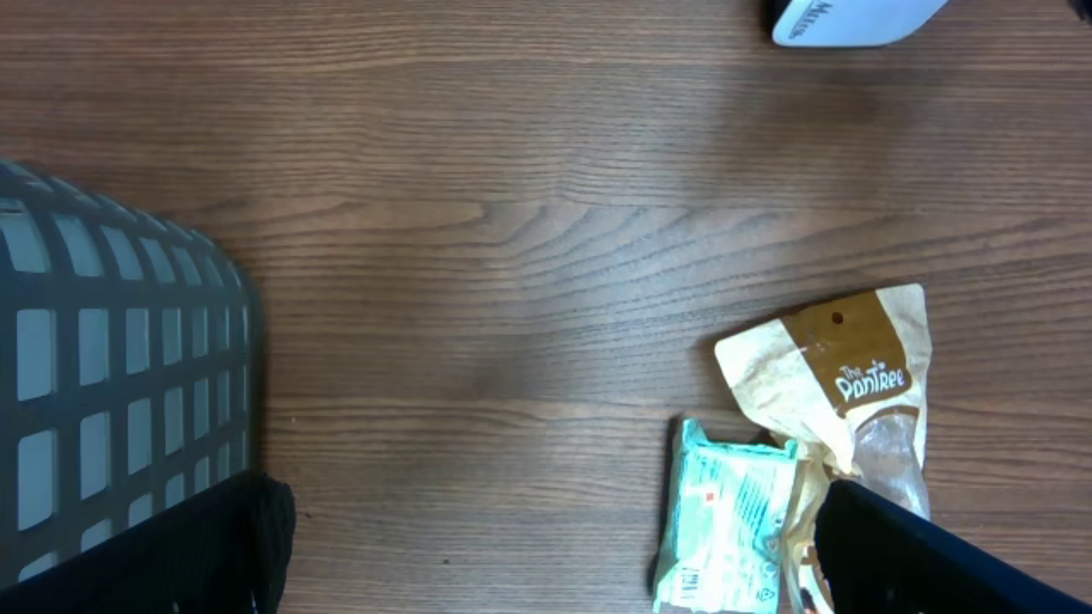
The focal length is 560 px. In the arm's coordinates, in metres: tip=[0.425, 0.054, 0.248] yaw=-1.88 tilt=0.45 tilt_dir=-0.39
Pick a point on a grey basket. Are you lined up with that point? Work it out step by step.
Grey basket: at (127, 297)
Where the gripper would land: (530, 360)
Error right in the image ≈ -0.146 m
Error up in the image ≈ 0.035 m
Image right, in the arm's axes = (cos(yaw), sin(yaw)) = (cos(-1.88), sin(-1.88)) = (-0.304, -0.953)
Image up, in the arm's axes = (-sin(yaw), cos(yaw)) = (0.953, -0.304)
Move = error right × image right + error up × image up = -0.146 × (-0.304, -0.953) + 0.035 × (0.953, -0.304) = (0.078, 0.128) m
New position = tip + move = (0.425, 0.054) + (0.078, 0.128) = (0.503, 0.182) m
Length of the move = √(0.078² + 0.128²) = 0.150 m
Lined up (within 0.02 m)? 0.150 ≥ 0.02, so no
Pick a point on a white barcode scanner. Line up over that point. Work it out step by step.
White barcode scanner: at (816, 28)
Where the gripper would land: (530, 360)
Error right in the image ≈ 0.163 m
Error up in the image ≈ 0.199 m
Image right, in the arm's axes = (cos(yaw), sin(yaw)) = (cos(-1.88), sin(-1.88)) = (-0.304, -0.953)
Image up, in the arm's axes = (-sin(yaw), cos(yaw)) = (0.953, -0.304)
Move = error right × image right + error up × image up = 0.163 × (-0.304, -0.953) + 0.199 × (0.953, -0.304) = (0.140, -0.216) m
New position = tip + move = (0.425, 0.054) + (0.140, -0.216) = (0.565, -0.162) m
Length of the move = √(0.140² + (-0.216)²) = 0.257 m
Lined up before the move (within 0.02 m)? 0.257 ≥ 0.02, so no
